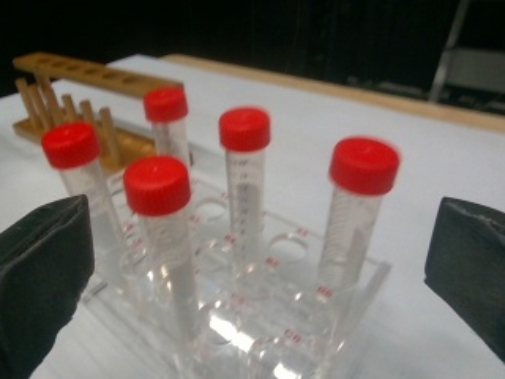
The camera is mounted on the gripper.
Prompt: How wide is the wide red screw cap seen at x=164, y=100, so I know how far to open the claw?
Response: 1.8 cm.

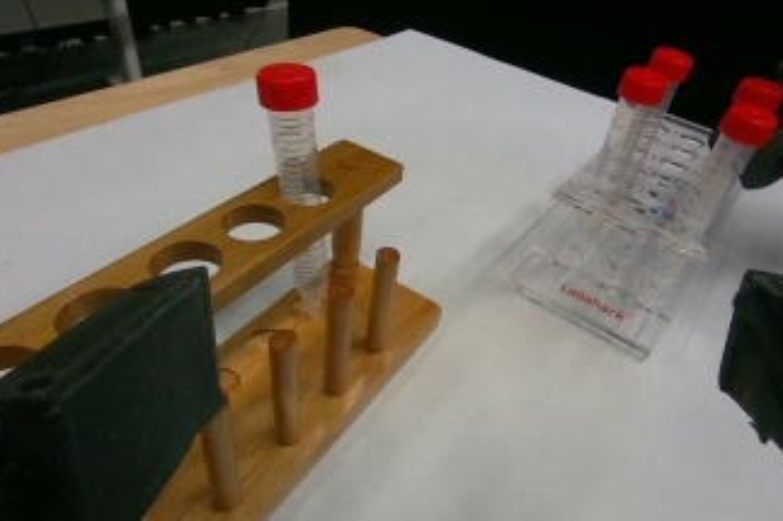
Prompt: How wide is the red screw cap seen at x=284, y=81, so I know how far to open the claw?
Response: 2.0 cm.

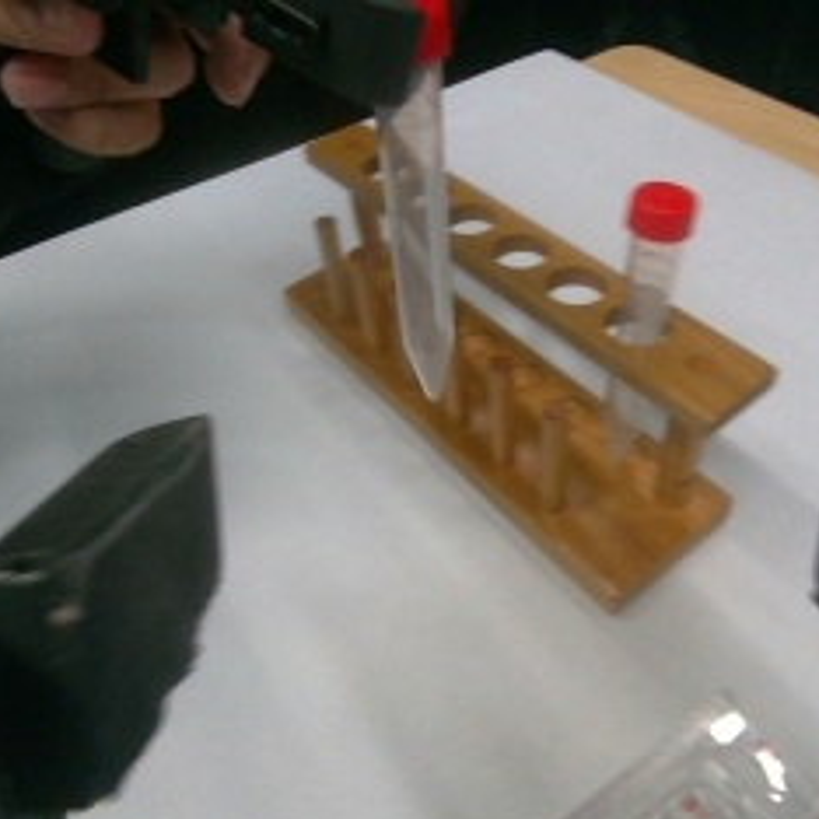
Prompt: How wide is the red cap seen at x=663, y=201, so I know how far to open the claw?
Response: 2.0 cm.

